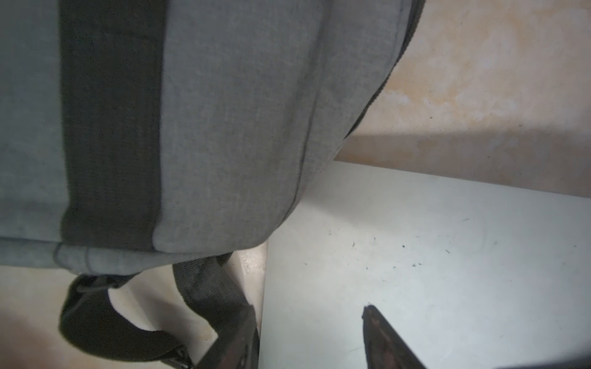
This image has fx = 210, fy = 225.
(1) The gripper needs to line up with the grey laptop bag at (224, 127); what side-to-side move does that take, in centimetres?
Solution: Left by 3.1 cm
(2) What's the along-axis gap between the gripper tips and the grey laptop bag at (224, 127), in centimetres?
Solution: 2.5 cm
